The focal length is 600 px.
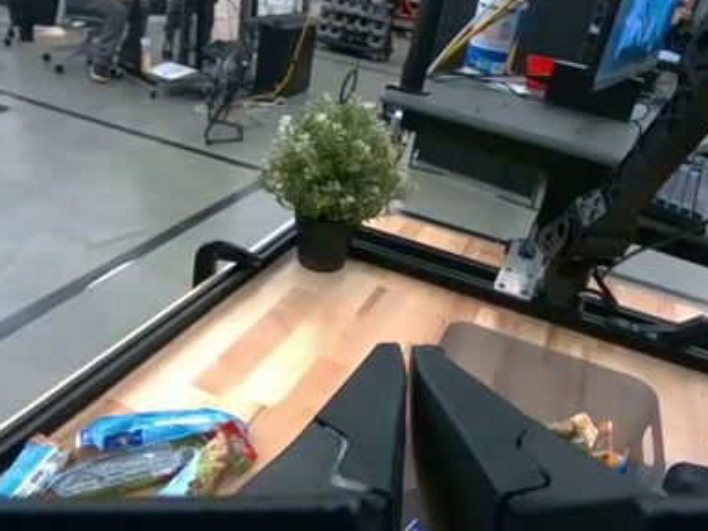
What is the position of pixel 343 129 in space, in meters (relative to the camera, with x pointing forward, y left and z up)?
(0.655, 0.011, 0.148)

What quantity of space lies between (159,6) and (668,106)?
12.944 feet

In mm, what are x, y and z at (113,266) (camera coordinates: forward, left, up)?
(2162, 873, -3)

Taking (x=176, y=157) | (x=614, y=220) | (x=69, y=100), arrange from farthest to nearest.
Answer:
1. (x=69, y=100)
2. (x=176, y=157)
3. (x=614, y=220)

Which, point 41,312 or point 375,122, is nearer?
point 375,122

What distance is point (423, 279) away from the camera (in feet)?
2.439

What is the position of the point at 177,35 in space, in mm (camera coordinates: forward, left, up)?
(3946, 1167, 1522)

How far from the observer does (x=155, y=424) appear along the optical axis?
0.468 m

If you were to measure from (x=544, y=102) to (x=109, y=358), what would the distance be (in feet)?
3.543

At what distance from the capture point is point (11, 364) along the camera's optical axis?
1694mm

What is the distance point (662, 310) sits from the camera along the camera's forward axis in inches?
29.77

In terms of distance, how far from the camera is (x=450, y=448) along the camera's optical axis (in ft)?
0.247

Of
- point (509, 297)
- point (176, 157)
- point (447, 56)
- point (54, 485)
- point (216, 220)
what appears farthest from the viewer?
point (176, 157)

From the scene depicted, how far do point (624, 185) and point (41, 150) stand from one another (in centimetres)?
300.4

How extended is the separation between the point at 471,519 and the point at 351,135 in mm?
612

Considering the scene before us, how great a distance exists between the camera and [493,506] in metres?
0.061

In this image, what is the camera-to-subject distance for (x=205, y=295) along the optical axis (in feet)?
2.094

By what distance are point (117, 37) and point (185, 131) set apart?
109.8 cm

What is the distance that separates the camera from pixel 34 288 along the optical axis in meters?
2.007

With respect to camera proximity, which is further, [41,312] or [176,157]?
[176,157]

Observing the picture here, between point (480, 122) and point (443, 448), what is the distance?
1110mm

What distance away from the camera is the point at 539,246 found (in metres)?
0.744
